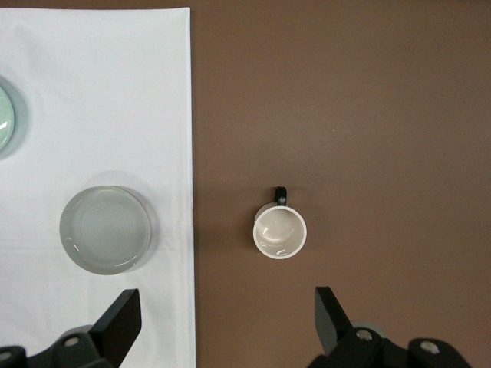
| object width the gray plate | 0.19 m |
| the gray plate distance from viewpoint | 0.61 m |
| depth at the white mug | 0.60 m |
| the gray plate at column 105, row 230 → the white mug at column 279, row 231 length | 0.36 m |
